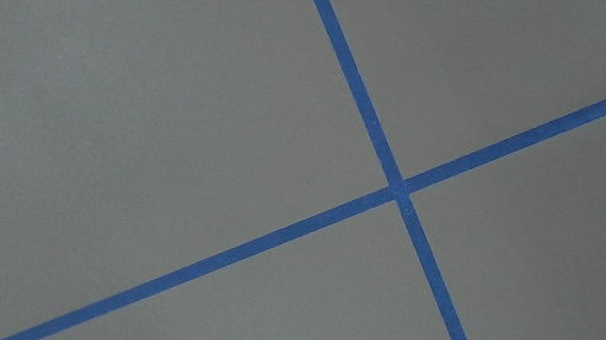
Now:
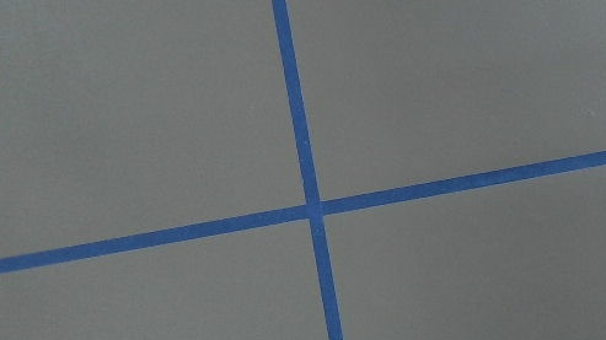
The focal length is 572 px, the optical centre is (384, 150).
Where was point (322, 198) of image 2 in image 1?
[404, 176]
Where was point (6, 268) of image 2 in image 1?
[114, 307]
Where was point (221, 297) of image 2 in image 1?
[325, 296]
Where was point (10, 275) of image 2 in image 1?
[119, 313]
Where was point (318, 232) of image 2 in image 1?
[408, 211]
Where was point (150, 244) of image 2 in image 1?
[244, 258]
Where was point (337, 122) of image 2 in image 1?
[402, 93]
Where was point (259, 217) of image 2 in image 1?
[345, 209]
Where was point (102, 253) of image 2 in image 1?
[200, 275]
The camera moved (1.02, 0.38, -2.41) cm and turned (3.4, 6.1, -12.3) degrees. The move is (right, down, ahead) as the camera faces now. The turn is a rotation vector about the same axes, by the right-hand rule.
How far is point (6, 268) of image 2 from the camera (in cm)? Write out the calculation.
Match in image 1: (114, 307)
Lens distortion: small
Corrected for the turn = (114, 307) rotated by (-3.4, -6.1, 12.3) degrees = (-4, 282)
Shift in y = 282 - 268 = 14 px
Pixels from centre = 282 - 150 = 132 px
Depth = (focal length × move down - pixels from centre × move ahead) / shift = (572 × 0.38 - 132 × (-2.41)) / 14 = (217.36 - (-318.12)) / 14 = 535.48 / 14 = 38.2 cm
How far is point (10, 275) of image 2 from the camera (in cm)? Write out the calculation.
Match in image 1: (119, 313)
Lens distortion: small
Corrected for the turn = (119, 313) rotated by (-3.4, -6.1, 12.3) degrees = (0, 289)
Shift in y = 289 - 275 = 14 px
Pixels from centre = 289 - 150 = 139 px
Depth = (focal length × move down - pixels from centre × move ahead) / shift = (572 × 0.38 - 139 × (-2.41)) / 14 = (217.36 - (-334.99)) / 14 = 552.35 / 14 = 39.5 cm
